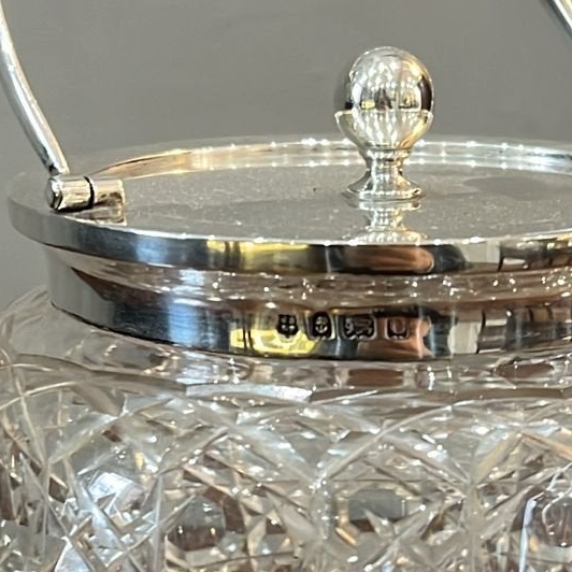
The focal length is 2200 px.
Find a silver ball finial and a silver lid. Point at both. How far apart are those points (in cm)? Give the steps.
Silver ball finial: at (386, 113), depth ≈ 36.5 cm
Silver lid: at (367, 188), depth ≈ 36.1 cm
Gap in the image plane ≈ 1.3 cm
Depth gap = 36.5 − 36.1 = 0.4 cm
Distance = √(gap in the image plane² + depth gap²) = √(1.3² + 0.4²) = 1.4 cm
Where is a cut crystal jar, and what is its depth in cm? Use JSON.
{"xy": [384, 562], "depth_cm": 33.1}
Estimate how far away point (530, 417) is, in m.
0.34
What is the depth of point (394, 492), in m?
0.33
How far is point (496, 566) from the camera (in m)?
0.34
